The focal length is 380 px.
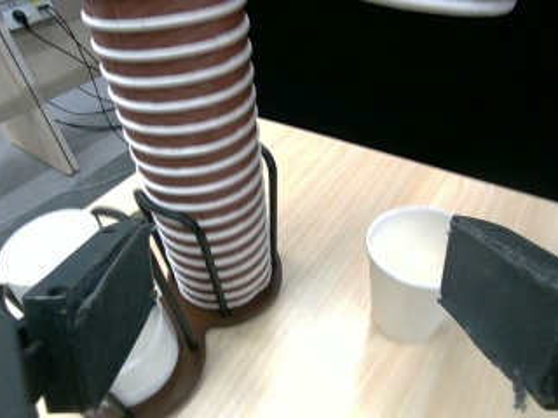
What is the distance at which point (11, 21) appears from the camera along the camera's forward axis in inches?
46.61

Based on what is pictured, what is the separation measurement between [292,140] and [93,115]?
1.709 meters

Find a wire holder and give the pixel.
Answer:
[199, 328]

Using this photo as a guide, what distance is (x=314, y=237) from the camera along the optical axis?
0.390 meters

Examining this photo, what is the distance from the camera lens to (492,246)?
0.080 metres

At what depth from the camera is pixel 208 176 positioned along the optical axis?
0.232 m

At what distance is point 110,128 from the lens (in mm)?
1811

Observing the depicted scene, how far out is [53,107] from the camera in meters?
1.956

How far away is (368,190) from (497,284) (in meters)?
0.365

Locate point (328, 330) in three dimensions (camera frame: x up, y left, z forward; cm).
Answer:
(-10.0, -4.1, 31.4)

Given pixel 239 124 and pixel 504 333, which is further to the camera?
pixel 239 124

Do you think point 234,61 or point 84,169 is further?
point 84,169

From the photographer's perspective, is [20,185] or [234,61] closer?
[234,61]

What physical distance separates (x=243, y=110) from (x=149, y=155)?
0.207ft

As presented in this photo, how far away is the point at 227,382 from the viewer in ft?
0.941

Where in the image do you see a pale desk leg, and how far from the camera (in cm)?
(30, 105), 133.6 cm

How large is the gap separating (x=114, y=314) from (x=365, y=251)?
1.047 ft

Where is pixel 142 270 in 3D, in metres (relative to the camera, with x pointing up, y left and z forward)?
(-0.015, 0.033, 0.090)

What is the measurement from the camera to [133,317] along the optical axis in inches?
3.40
